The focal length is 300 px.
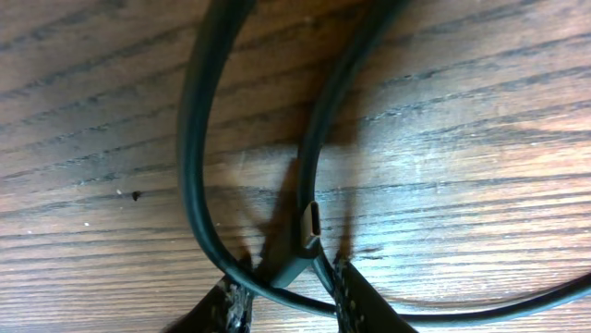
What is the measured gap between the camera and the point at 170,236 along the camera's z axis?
8.7 centimetres

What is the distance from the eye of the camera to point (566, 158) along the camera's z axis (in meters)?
0.07

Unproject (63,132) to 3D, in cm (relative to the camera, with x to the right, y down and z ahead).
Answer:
(-5.1, -0.8, 6.5)

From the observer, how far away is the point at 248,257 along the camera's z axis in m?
0.09

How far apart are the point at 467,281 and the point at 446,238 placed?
0.03 m

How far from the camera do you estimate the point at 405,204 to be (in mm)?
76

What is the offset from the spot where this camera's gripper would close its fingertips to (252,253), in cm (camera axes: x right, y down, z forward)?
(-1.3, -0.7, -0.3)

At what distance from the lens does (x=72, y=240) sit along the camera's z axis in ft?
0.30

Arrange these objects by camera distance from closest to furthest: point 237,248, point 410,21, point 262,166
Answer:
point 410,21, point 262,166, point 237,248

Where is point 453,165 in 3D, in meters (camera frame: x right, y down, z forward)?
(0.035, 0.000, 0.068)

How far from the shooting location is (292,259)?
0.261 ft

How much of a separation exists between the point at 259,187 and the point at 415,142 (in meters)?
0.04

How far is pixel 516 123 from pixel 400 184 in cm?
2.6

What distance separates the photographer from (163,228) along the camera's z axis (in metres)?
0.09

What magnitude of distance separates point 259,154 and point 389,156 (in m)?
0.03

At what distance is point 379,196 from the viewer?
0.245ft

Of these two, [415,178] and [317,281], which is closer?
[415,178]

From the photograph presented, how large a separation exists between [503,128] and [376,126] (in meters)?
0.03

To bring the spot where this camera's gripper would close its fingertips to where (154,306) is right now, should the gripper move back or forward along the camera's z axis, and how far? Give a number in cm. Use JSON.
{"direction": "forward", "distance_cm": 2.3}

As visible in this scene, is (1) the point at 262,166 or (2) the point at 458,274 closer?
(1) the point at 262,166

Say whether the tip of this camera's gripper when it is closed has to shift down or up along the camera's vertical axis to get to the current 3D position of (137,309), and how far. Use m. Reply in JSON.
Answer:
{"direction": "down", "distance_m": 0.024}

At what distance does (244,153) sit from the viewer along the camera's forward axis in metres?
0.07

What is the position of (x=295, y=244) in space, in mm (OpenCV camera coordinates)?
(-1, 20, 78)

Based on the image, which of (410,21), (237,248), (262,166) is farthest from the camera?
(237,248)

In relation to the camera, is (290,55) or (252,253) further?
(252,253)

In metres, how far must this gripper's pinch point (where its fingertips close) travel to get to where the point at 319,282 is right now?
0.01

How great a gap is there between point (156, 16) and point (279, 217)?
53 millimetres
